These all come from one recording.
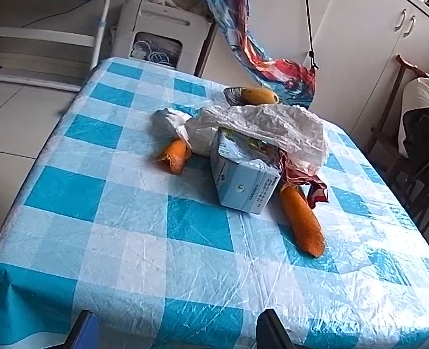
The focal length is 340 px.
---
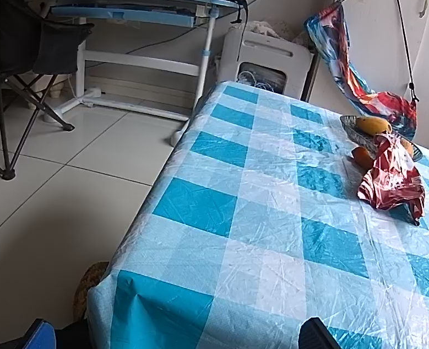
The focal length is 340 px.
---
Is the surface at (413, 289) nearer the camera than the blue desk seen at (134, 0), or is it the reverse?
the surface at (413, 289)

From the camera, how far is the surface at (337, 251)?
0.247m

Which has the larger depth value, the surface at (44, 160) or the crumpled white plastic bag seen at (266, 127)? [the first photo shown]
the crumpled white plastic bag seen at (266, 127)

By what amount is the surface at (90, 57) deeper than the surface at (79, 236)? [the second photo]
0.674m

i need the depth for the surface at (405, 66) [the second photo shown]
1.225m

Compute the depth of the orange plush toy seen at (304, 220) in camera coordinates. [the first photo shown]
0.314m

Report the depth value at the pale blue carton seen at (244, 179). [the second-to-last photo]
0.293m

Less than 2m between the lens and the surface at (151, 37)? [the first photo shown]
yes

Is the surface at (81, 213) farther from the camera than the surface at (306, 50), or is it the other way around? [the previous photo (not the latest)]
the surface at (306, 50)

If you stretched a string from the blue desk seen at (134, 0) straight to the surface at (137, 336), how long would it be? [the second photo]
1.200m

